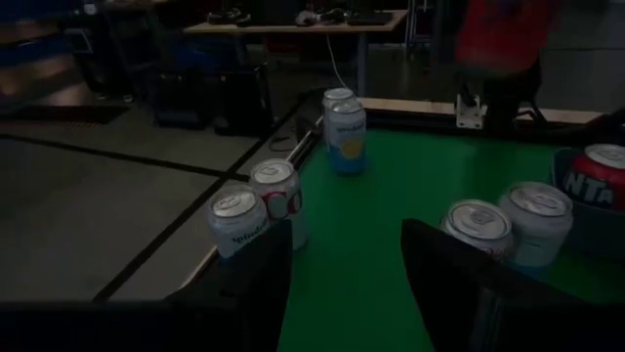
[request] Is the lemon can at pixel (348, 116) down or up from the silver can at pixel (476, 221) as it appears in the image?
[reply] up
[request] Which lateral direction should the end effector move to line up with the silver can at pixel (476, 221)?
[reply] right
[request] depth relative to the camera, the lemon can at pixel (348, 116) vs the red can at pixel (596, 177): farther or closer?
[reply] farther
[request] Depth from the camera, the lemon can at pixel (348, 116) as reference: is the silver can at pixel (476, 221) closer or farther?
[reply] closer
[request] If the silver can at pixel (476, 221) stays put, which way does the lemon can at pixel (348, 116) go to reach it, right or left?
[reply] right
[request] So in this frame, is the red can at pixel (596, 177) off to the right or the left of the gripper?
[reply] right
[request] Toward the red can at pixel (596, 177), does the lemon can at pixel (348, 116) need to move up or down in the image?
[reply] down
